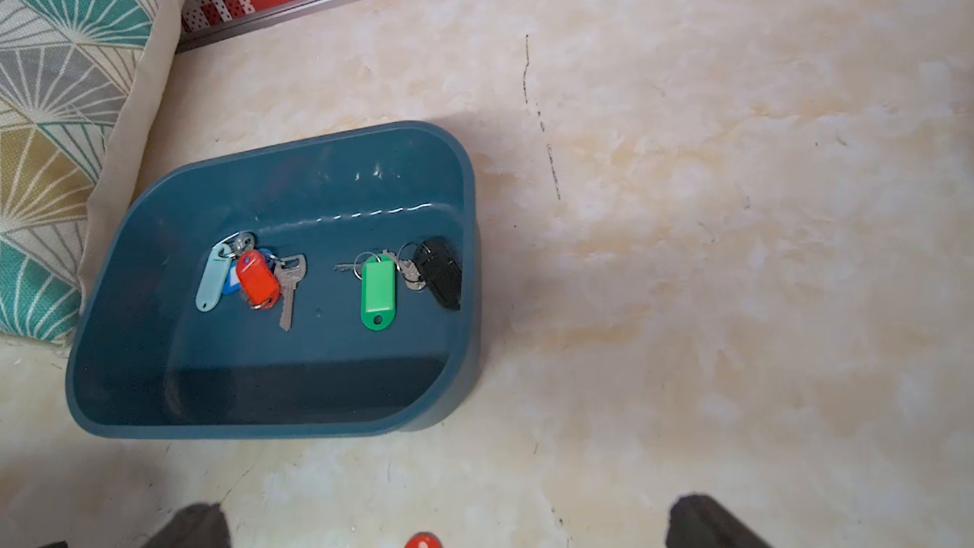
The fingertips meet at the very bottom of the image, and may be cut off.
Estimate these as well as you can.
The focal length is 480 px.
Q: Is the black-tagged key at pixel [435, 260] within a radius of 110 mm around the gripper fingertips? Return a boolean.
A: false
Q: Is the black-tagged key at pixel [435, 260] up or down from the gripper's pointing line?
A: down
